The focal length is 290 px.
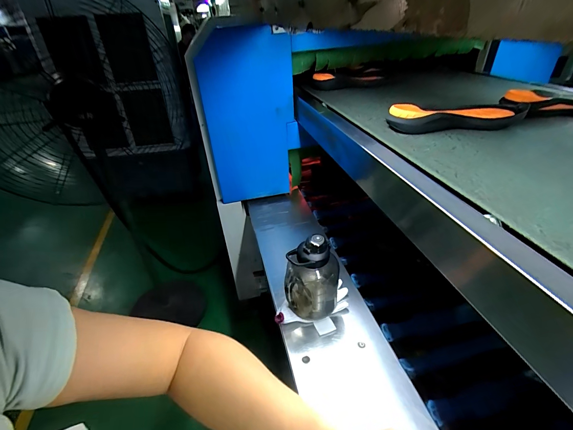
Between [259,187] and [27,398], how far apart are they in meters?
1.468

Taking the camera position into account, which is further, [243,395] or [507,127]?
[507,127]

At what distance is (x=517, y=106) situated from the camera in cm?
63.2

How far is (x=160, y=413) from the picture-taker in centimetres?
115.9

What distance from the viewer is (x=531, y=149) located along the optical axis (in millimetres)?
541

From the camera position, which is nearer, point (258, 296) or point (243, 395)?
point (243, 395)

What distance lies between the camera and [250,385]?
25.4 cm

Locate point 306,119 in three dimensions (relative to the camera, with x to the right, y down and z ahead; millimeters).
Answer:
(63, -301, 915)

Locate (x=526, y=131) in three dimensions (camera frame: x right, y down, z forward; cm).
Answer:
(49.8, -17.3, 60.5)

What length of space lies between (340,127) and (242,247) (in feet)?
2.674

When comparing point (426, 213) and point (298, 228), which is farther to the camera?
point (298, 228)

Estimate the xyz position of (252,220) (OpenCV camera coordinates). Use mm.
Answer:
(-128, 21, 1117)

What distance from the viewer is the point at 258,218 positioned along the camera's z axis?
112.0cm

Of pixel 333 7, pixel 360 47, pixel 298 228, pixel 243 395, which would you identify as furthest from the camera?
pixel 298 228

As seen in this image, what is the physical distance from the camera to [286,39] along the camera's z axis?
2.601ft

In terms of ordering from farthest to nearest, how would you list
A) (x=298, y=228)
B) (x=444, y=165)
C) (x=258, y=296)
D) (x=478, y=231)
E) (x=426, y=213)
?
(x=258, y=296) > (x=298, y=228) > (x=426, y=213) > (x=444, y=165) > (x=478, y=231)

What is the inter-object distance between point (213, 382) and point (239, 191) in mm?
1562

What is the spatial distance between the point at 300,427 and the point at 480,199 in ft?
1.251

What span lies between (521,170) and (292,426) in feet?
1.701

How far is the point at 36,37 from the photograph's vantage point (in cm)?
204.8

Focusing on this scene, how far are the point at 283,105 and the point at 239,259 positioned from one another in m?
0.729

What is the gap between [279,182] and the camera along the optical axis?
147.6 cm

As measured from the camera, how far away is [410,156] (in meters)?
0.553
